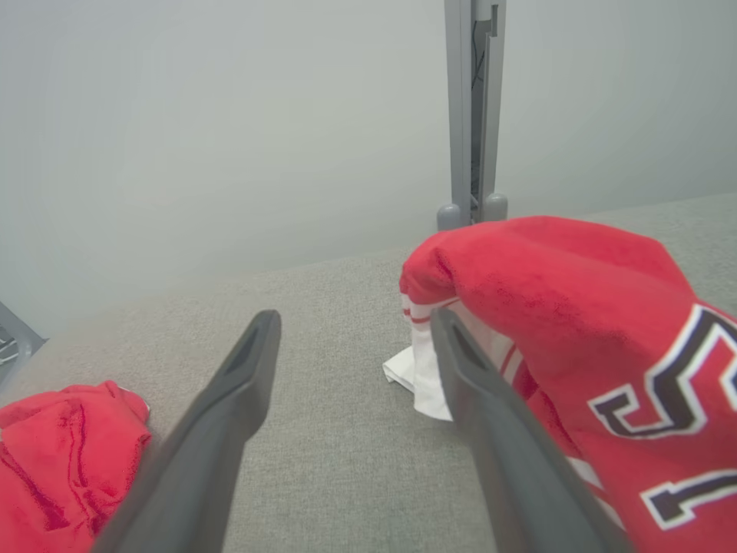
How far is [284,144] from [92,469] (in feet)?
1.538

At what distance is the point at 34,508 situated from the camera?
7.48 inches

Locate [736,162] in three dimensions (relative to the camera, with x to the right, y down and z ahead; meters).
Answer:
(0.585, -0.182, 0.591)

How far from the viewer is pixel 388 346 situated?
26.6cm

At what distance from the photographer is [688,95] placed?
1.736 ft

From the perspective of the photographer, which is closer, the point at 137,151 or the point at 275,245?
the point at 137,151

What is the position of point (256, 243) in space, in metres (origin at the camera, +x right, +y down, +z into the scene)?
(-0.202, -0.059, 0.679)

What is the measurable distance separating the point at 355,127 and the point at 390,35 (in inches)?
4.80

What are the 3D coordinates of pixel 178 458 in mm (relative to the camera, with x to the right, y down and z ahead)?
(-32, 30, 60)

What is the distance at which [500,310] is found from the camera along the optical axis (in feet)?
0.404

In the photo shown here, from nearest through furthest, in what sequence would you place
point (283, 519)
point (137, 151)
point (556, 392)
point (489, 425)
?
point (489, 425) → point (556, 392) → point (283, 519) → point (137, 151)

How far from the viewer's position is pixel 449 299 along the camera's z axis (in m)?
0.139

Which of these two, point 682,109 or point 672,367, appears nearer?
point 672,367

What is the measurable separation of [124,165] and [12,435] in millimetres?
457

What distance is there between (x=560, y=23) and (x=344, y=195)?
36.4 cm

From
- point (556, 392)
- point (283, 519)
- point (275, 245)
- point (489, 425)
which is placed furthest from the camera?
point (275, 245)

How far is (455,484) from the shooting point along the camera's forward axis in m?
0.186

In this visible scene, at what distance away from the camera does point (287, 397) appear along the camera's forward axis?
25.1 cm

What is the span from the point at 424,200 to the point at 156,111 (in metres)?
0.415

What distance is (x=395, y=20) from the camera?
0.466m

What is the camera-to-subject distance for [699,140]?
57.1 cm

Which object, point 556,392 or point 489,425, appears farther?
point 556,392

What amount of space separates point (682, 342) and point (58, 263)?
906 mm
